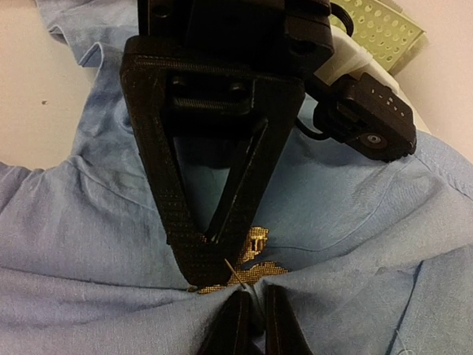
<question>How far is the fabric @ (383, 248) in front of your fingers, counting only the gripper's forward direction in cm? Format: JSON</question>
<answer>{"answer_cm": 3.1}</answer>
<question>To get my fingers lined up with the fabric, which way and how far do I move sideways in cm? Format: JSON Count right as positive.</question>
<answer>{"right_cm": 6.5}</answer>
